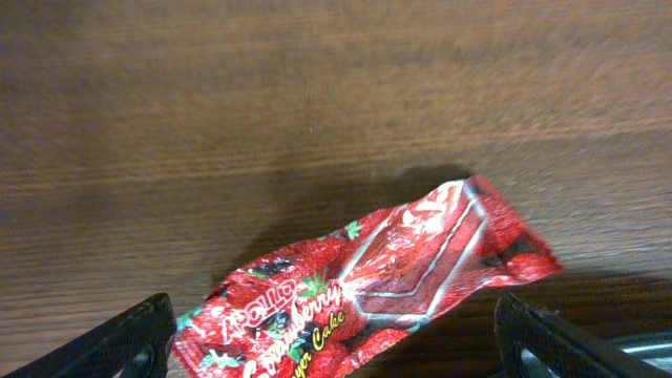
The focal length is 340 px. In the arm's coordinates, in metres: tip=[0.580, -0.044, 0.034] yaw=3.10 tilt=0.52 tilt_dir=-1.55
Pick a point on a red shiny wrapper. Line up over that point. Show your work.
Red shiny wrapper: at (309, 310)
Where the gripper would land: (337, 286)
Offset right in the picture ≈ -0.011 m
Offset up in the picture ≈ -0.009 m
Picture right, in the arm's axes = (cos(yaw), sin(yaw)) = (cos(3.10), sin(3.10)) = (-0.999, 0.042)
Picture up, in the arm's axes = (-sin(yaw), cos(yaw)) = (-0.042, -0.999)
Move = offset right × picture right + offset up × picture up = -0.011 × (-0.999, 0.042) + (-0.009) × (-0.042, -0.999) = (0.011, 0.009) m
Goal = tip + move = (0.580, -0.044) + (0.011, 0.009) = (0.591, -0.035) m
Distance to move = √(0.011² + 0.009²) = 0.014 m
Already lined up (within 0.02 m)? 0.014 < 0.02, so yes
